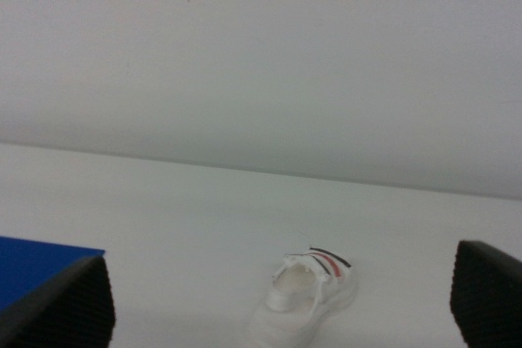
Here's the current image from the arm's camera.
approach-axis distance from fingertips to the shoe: 21.6 cm.
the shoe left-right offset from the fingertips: Right 3.1 cm.
